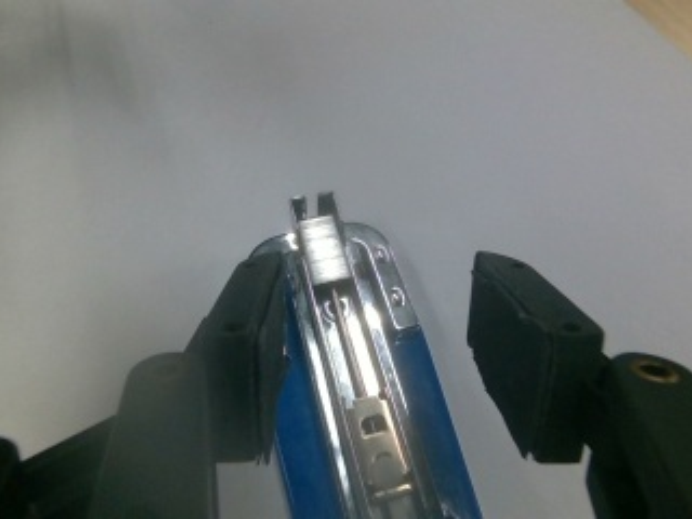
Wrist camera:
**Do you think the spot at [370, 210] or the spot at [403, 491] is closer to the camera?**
the spot at [403, 491]

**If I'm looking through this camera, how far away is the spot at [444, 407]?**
about 5.7 inches

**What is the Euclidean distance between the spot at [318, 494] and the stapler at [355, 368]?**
about 1.4 inches

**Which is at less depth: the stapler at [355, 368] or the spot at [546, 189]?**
the stapler at [355, 368]

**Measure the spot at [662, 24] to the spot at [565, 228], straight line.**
about 8.5 inches

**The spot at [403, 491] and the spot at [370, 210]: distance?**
about 4.6 inches

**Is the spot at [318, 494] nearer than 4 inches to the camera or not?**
no

